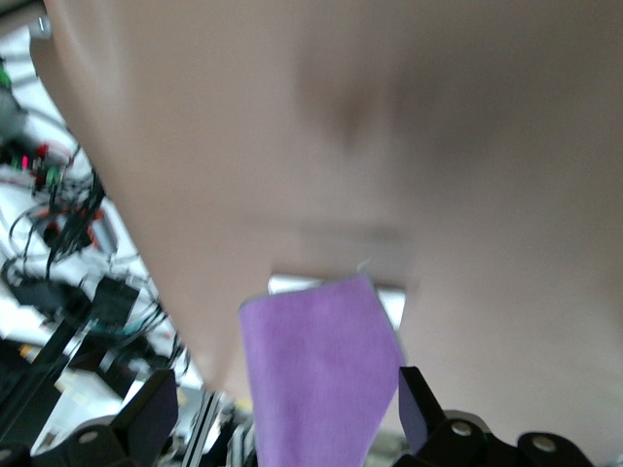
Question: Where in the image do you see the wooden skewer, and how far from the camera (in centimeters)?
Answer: I can't find the wooden skewer in this picture.

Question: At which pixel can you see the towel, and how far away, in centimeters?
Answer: [316, 375], 20.1cm

